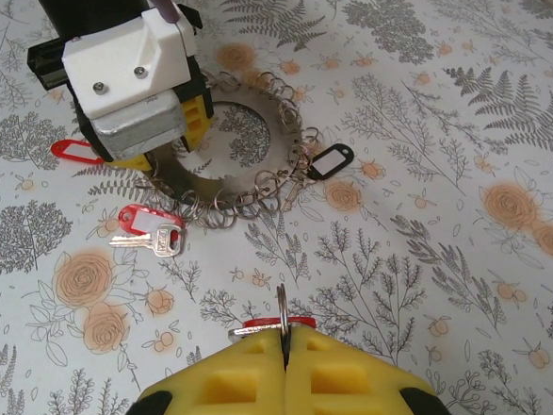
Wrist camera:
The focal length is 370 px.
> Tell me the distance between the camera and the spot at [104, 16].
0.202 m, roughly.
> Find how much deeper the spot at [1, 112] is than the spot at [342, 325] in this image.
Something like 0.073 m.
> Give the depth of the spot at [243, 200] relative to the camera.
It's about 0.294 m away.
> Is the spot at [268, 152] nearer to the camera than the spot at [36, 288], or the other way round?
The closer one is the spot at [36, 288].
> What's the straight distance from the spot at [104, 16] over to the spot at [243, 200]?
It's about 0.152 m.
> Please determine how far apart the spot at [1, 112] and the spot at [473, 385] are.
Estimated: 0.434 m.
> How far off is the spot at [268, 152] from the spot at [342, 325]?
Estimated: 0.154 m.
